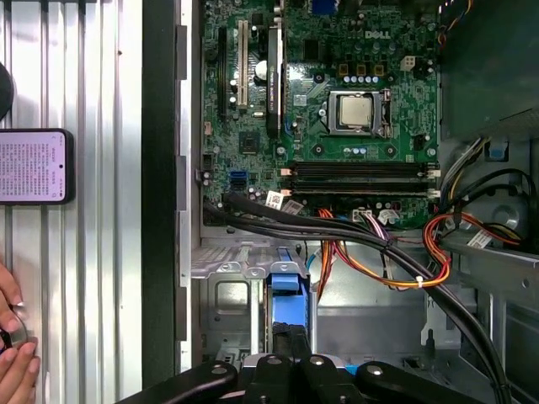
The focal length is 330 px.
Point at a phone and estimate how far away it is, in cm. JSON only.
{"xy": [34, 165], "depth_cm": 34.3}
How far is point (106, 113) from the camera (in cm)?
35.7
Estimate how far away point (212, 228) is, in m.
0.35
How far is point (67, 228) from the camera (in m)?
0.36
